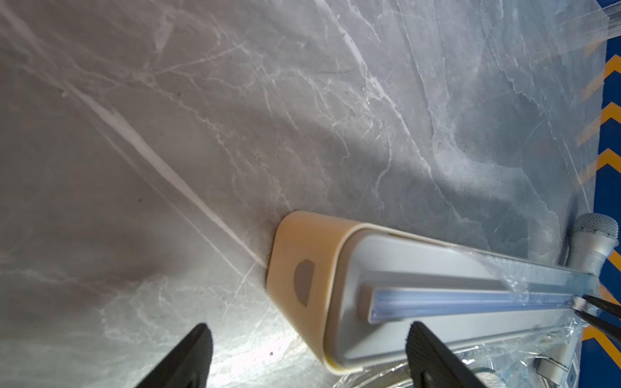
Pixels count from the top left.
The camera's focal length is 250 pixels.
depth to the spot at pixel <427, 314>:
4.5 inches
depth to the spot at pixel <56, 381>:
3.8 inches
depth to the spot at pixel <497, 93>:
10.0 inches
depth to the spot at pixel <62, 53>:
3.7 inches
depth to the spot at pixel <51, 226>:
3.7 inches
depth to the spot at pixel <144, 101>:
4.2 inches
